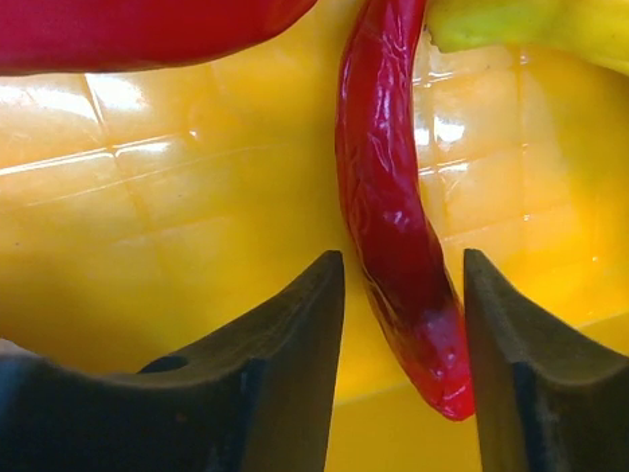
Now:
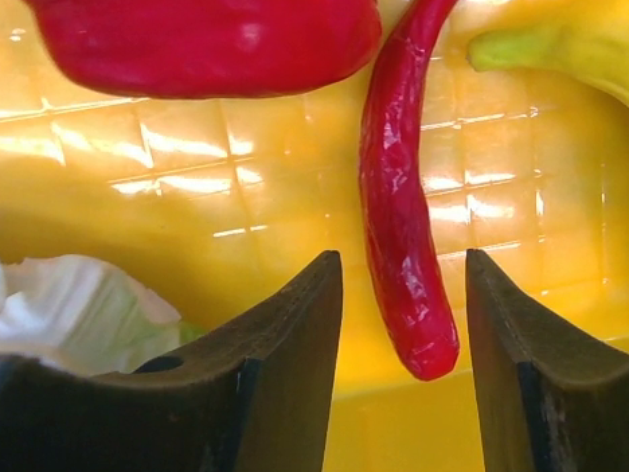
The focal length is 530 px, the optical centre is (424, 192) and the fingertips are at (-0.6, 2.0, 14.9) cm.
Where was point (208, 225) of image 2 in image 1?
[86, 235]
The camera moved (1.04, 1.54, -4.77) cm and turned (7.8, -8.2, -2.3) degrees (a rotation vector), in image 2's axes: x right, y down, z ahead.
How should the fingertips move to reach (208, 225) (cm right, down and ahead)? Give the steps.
Match in image 1: (86, 235)
Lens distortion: small
Without the rotation = (86, 235) rotated by (-7.8, 8.2, 2.3) degrees = (177, 291)
Disparity in y = 291 - 225 = 66 px
Pixels from centre = 291 - 192 = 99 px
Depth = (focal length * move down - pixels from centre * move ahead) / disparity = (530 * 1.54 - 99 * (-4.77)) / 66 = (816.2 - (-472.23)) / 66 = 1288.43 / 66 = 19.5 cm
Right of the camera = (x - centre x) * depth / focal length = (208 - 424) * 19.5 / 530 = -7.9 cm
Down from the camera = (y - centre y) * depth / focal length = (225 - 192) * 19.5 / 530 = 1.2 cm
From the fingertips = (right, down, depth) - fingertips = (-7.9, 1.2, 19.5) - (-0.6, 2.0, 14.9) = (-7.3, -0.8, 4.6) cm
Between the fingers? no
